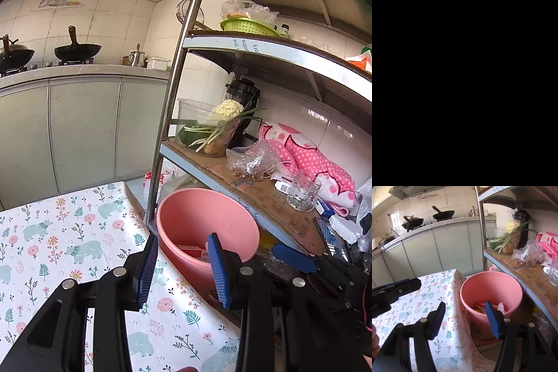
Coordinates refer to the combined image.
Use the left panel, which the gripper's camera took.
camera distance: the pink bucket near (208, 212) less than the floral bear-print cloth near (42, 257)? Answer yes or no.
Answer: no
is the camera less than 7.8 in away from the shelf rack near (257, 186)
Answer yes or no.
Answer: no
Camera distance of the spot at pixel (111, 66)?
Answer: Maybe 68.7 cm.
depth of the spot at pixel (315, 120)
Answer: I'd say 53.2 cm.
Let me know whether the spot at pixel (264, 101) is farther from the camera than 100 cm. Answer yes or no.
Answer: no
